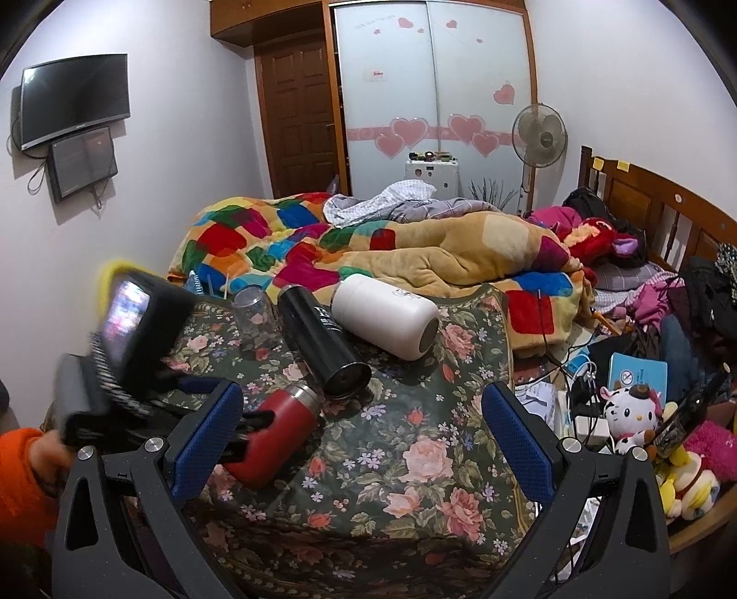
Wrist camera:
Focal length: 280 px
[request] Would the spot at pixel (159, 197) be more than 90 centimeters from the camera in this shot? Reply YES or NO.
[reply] YES.
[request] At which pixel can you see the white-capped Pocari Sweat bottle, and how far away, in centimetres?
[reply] I can't find the white-capped Pocari Sweat bottle in this picture.
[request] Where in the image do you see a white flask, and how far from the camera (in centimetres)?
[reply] (385, 323), 35.1 centimeters
